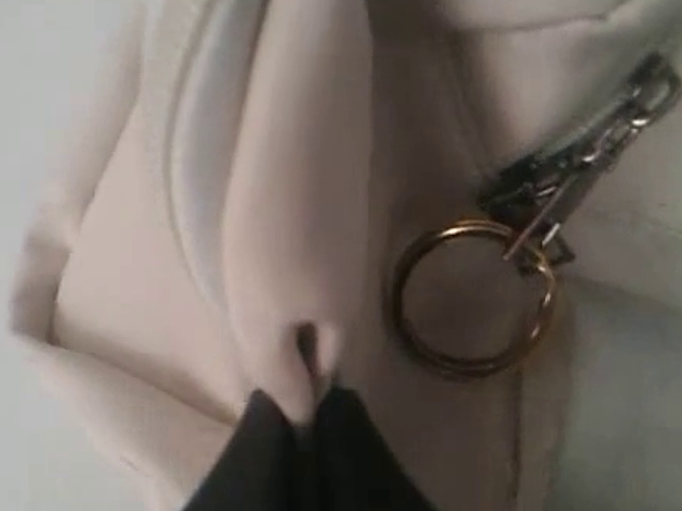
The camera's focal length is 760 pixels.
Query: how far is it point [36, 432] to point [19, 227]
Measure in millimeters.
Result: 56
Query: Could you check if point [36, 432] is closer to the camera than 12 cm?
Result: no
